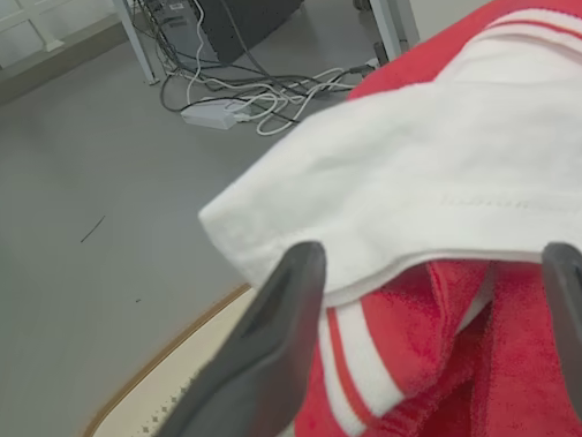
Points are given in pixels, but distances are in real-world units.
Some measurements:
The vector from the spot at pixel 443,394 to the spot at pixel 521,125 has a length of 3.1 inches.
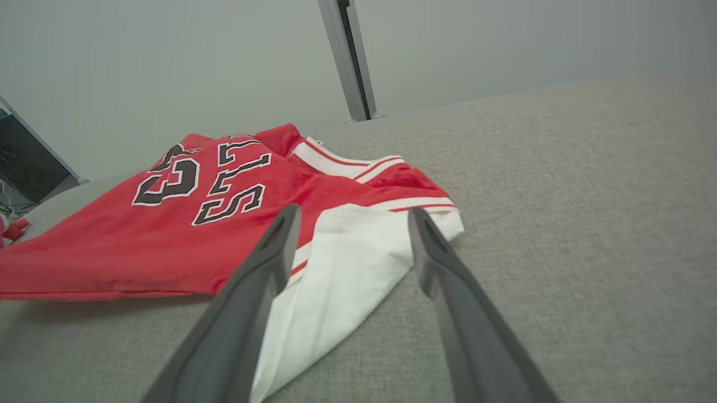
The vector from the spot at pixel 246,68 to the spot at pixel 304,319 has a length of 24.4 inches.
